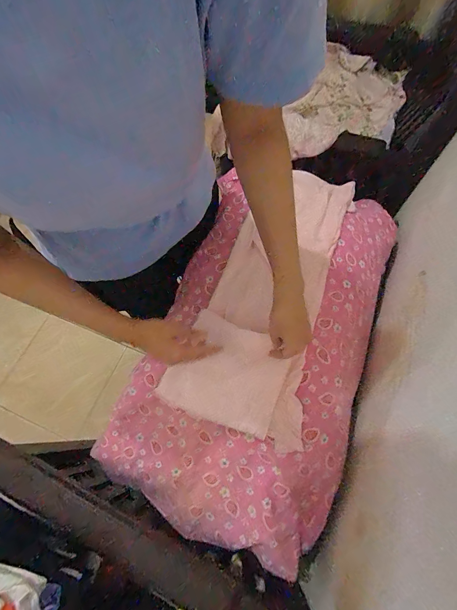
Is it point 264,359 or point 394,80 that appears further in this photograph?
point 394,80

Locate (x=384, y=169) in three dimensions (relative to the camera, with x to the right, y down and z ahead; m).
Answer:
(0.534, -0.463, 0.984)

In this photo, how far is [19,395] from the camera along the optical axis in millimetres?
1316

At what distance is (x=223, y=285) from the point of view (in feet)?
1.929

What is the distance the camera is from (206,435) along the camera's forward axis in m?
0.528

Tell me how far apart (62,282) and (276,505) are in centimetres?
51.1

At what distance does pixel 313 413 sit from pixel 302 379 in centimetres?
6.0

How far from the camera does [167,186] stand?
1.451ft

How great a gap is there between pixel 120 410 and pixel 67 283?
0.293 metres

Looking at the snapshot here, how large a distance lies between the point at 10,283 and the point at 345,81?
52.14 inches

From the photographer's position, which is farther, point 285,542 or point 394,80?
point 394,80

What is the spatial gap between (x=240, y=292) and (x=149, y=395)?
0.267 m

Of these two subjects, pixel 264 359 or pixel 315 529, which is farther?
pixel 315 529

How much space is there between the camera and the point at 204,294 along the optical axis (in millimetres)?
604

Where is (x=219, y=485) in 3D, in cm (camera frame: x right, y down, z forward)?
(-1.6, 33.1, 52.8)

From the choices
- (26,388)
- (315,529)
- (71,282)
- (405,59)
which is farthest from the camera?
(26,388)

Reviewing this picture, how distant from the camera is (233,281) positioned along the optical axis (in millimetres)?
586

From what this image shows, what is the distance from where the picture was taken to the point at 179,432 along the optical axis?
21.44 inches

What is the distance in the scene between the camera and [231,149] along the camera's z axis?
0.364 meters

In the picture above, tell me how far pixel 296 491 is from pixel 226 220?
57.5 centimetres

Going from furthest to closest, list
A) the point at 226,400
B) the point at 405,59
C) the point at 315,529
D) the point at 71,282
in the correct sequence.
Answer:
1. the point at 405,59
2. the point at 315,529
3. the point at 226,400
4. the point at 71,282

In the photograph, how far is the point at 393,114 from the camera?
986 millimetres

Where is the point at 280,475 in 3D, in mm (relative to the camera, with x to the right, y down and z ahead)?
(90, 295, 499)
